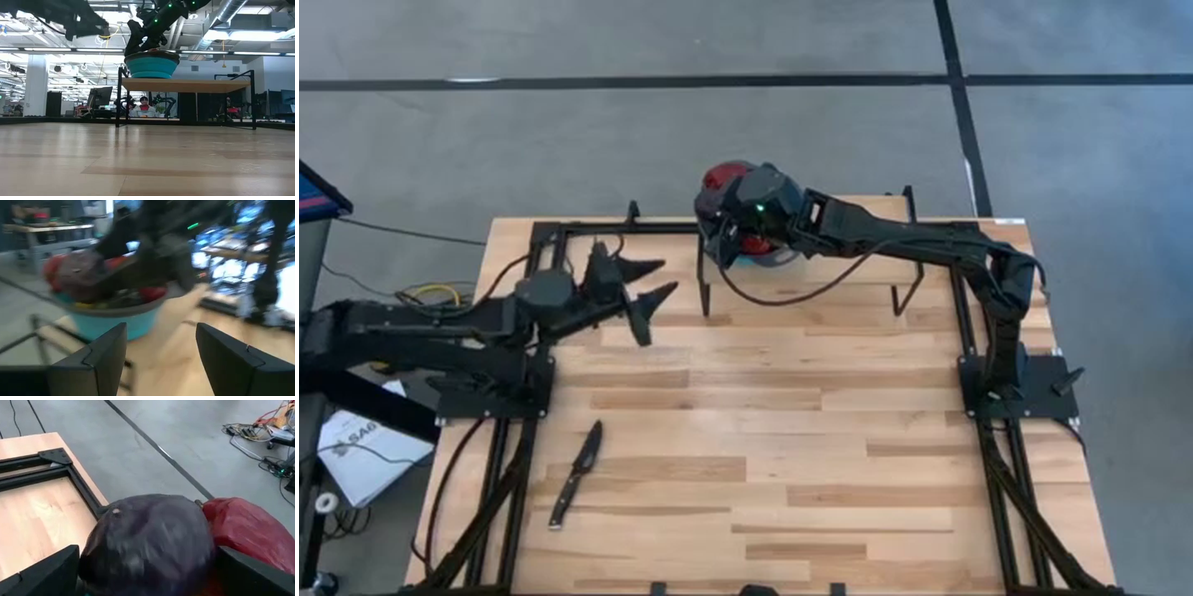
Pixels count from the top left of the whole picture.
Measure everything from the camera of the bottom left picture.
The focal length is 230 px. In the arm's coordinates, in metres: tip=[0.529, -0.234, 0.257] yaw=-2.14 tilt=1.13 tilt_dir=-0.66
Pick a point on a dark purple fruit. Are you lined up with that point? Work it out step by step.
Dark purple fruit: at (147, 554)
Going straight down, the gripper lands at: (150, 556)
Error right in the image ≈ -0.007 m
Error up in the image ≈ -0.012 m
Image right, in the arm's axes = (cos(yaw), sin(yaw)) = (cos(-2.14), sin(-2.14)) = (-0.539, -0.842)
Image up, in the arm's axes = (-sin(yaw), cos(yaw)) = (0.842, -0.539)
Move = error right × image right + error up × image up = -0.007 × (-0.539, -0.842) + (-0.012) × (0.842, -0.539) = (-0.006, 0.012) m
Target = tip + move = (0.529, -0.234) + (-0.006, 0.012) = (0.523, -0.222) m
Distance to move = √((-0.006)² + 0.012²) = 0.013 m
Lined up (within 0.02 m)? 0.013 < 0.02, so yes
